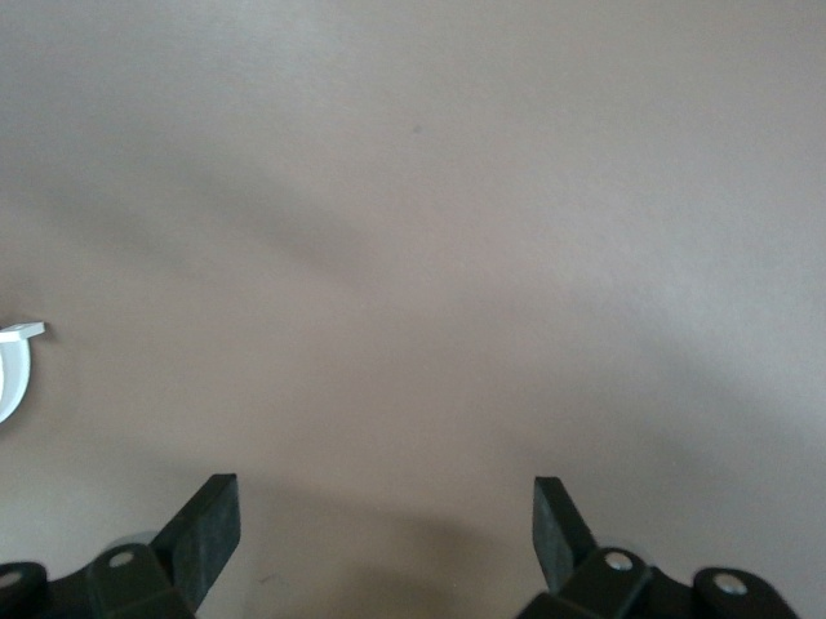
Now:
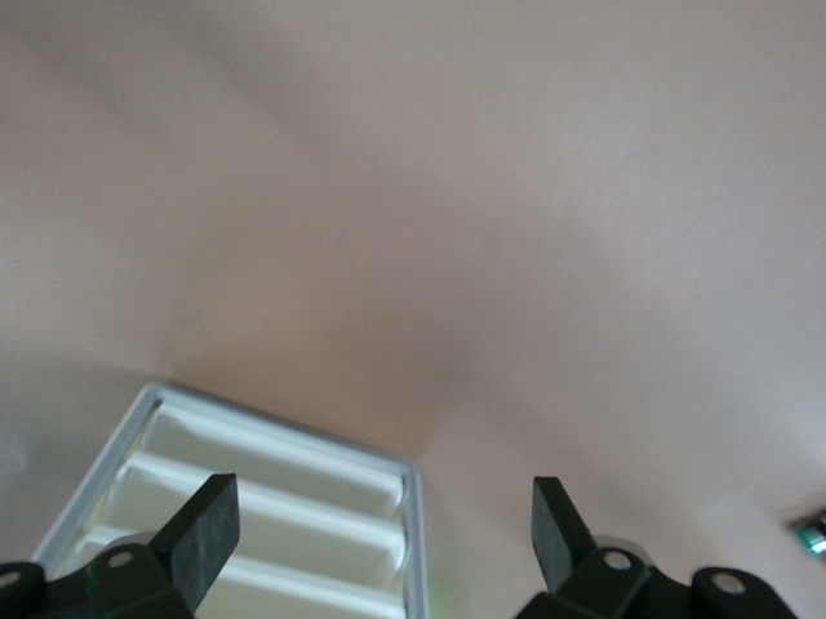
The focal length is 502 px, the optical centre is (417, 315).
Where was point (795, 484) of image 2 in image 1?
out of view
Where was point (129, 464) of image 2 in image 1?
out of view
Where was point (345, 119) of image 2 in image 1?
[397, 368]
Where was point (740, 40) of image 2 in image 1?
[783, 220]
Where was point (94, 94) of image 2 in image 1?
[167, 390]
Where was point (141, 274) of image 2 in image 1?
hidden
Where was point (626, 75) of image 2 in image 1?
[672, 274]
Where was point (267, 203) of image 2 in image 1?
[333, 456]
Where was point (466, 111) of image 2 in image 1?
[515, 339]
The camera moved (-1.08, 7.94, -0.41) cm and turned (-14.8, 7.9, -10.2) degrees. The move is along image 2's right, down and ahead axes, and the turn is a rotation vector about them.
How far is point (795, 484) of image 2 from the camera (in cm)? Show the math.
Same point in image 1: out of view, so can't triangulate
Estimated depth ≈ 57.2 cm
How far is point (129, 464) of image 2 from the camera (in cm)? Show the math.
Same point in image 1: out of view, so can't triangulate
Estimated depth ≈ 40.2 cm
